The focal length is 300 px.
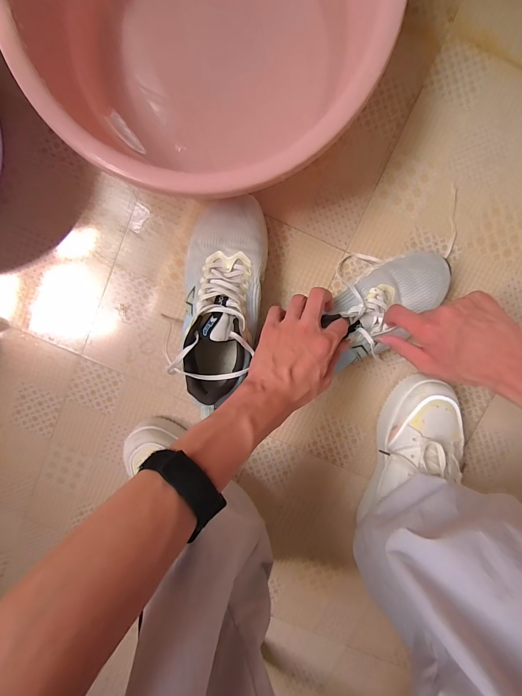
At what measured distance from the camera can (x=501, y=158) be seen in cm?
40.6

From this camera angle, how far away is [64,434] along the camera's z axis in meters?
0.477

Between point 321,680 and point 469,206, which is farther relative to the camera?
point 321,680

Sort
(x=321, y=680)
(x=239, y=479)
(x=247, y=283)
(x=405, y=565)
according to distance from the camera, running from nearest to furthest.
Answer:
(x=405, y=565) < (x=247, y=283) < (x=239, y=479) < (x=321, y=680)

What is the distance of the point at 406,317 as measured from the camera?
319mm

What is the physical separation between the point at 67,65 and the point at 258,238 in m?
0.265

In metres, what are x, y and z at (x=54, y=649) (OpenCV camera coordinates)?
(-0.096, 0.141, 0.142)

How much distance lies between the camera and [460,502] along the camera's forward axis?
0.322 metres

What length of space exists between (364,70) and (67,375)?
519 mm

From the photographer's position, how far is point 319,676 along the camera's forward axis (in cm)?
53.0

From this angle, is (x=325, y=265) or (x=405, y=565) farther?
(x=325, y=265)

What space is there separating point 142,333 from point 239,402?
0.774 feet

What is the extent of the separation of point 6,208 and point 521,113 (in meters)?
0.697

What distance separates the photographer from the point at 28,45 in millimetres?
281

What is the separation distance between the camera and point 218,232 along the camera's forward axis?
0.383 m

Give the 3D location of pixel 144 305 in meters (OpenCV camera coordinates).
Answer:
(-0.171, -0.063, 0.447)

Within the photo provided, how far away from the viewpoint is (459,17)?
38.0 centimetres

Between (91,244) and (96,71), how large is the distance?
0.655 feet

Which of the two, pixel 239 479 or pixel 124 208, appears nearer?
pixel 124 208

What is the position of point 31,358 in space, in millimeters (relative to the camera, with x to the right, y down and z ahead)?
(-346, 17, 458)

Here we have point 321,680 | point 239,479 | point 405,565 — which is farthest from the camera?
point 321,680

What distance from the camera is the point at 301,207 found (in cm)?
42.4
